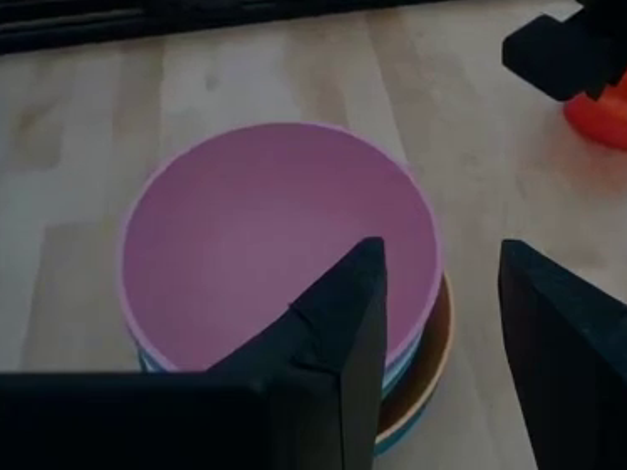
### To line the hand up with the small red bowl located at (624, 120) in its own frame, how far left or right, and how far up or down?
Right 194 mm and down 68 mm.

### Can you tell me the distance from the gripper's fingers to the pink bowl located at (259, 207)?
Approximately 222 mm.

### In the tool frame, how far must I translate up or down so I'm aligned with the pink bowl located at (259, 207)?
Down 74 mm.

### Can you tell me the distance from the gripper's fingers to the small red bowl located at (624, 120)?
Approximately 416 mm.

